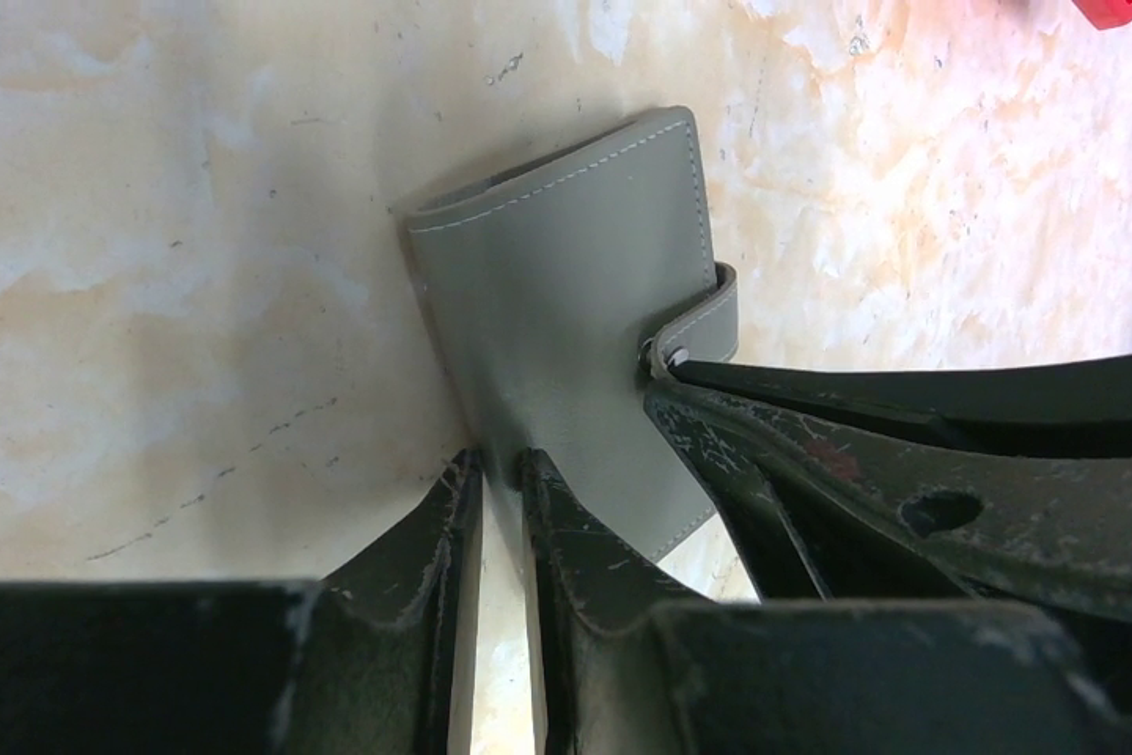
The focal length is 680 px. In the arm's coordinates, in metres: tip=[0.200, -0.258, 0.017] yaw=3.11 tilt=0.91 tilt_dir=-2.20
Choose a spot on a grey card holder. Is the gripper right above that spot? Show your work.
Grey card holder: at (574, 276)
Spot straight below the gripper: (497, 464)
Error right in the image ~ 0.016 m
Error up in the image ~ 0.042 m
Image right, in the arm's axes = (cos(yaw), sin(yaw)) = (cos(3.11), sin(3.11)) = (-1.000, 0.032)
Image up, in the arm's axes = (-sin(yaw), cos(yaw)) = (-0.032, -1.000)
Move = error right * image right + error up * image up = 0.016 * (-1.000, 0.032) + 0.042 * (-0.032, -1.000) = (-0.017, -0.041) m
New position = tip + move = (0.200, -0.258) + (-0.017, -0.041) = (0.183, -0.299) m
Distance to move = sqrt((-0.017)**2 + (-0.041)**2) = 0.044 m
Lined up (within 0.02 m)? 0.044 >= 0.02, so no
